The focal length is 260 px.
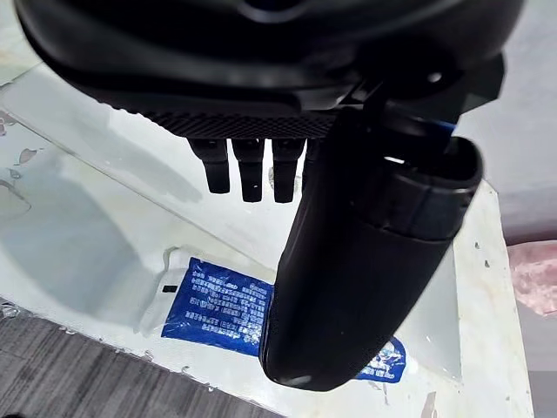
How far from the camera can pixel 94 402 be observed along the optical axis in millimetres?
671

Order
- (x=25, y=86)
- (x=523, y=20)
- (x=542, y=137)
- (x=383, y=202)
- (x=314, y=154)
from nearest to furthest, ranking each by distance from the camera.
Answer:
(x=383, y=202)
(x=314, y=154)
(x=25, y=86)
(x=523, y=20)
(x=542, y=137)

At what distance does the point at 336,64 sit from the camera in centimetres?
4.8

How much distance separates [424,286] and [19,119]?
237 mm

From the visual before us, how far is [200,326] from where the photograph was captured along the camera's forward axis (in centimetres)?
16.5

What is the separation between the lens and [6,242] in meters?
0.137

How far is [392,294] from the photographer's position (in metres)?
0.060

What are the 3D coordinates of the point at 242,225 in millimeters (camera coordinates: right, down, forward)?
(-44, 4, 237)

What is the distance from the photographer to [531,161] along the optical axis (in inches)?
18.68

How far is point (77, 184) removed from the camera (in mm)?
166

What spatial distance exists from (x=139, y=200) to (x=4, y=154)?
7.4 centimetres

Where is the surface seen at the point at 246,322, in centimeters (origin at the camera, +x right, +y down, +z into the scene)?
(-3.0, 7.0, 18.0)

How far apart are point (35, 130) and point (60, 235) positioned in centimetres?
7.3

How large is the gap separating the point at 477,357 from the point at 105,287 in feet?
1.342

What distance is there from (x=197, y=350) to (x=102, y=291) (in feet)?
0.220

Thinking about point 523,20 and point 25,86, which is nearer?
point 25,86

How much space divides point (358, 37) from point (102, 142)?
8.22 inches

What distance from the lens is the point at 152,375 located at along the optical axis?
0.760m

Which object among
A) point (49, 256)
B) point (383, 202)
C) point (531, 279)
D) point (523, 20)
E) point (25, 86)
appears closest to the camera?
point (383, 202)

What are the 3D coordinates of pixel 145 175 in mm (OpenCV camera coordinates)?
(-109, -34, 198)

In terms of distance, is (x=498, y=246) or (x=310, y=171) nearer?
(x=310, y=171)

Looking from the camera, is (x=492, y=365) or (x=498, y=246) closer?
(x=492, y=365)

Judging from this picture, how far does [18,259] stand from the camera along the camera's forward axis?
137 millimetres
